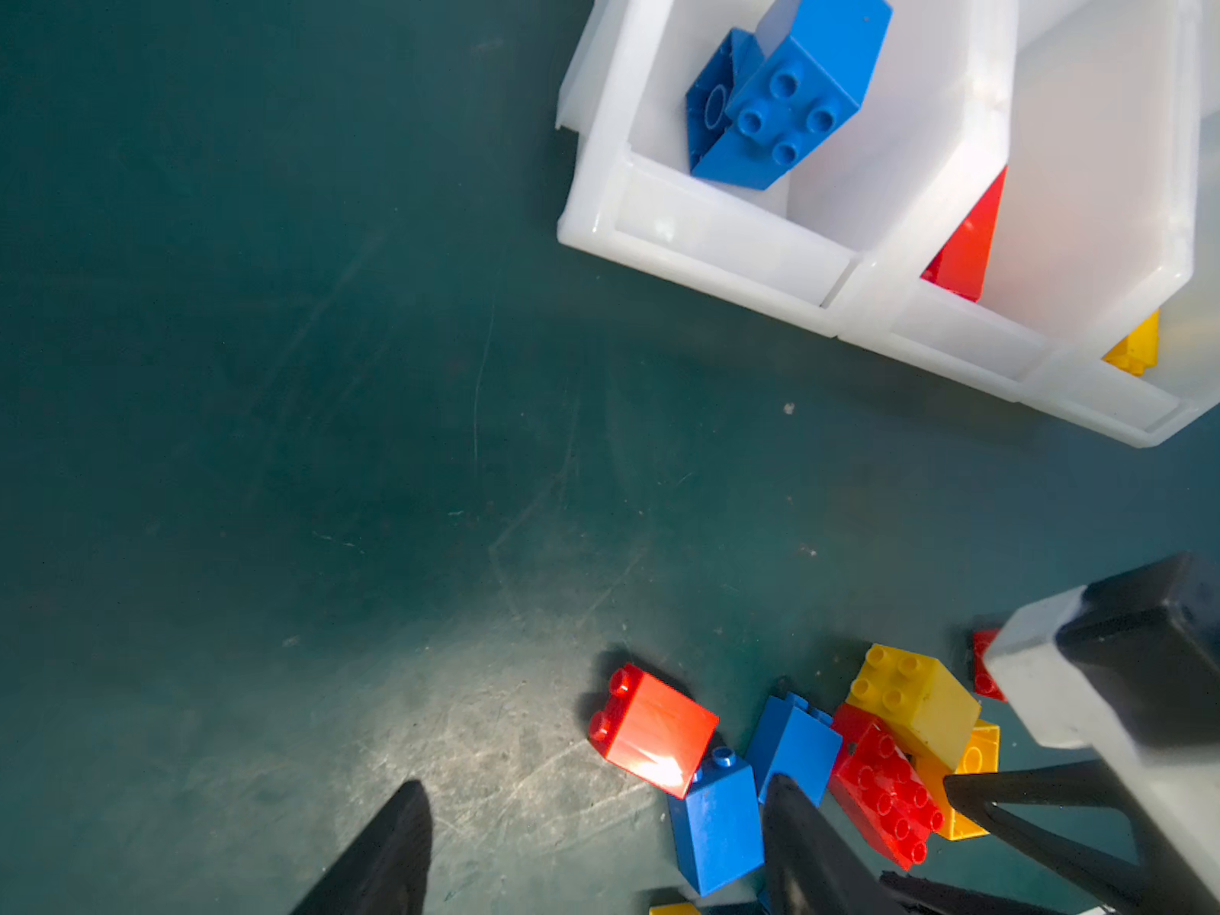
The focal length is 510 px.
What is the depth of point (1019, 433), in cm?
29.3
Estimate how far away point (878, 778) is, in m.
0.22
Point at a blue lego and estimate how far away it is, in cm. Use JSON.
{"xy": [795, 738], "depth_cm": 21.2}
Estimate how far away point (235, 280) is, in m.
0.15
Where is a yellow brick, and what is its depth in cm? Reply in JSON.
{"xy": [906, 688], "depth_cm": 22.3}
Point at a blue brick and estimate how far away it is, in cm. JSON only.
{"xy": [790, 74], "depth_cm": 15.6}
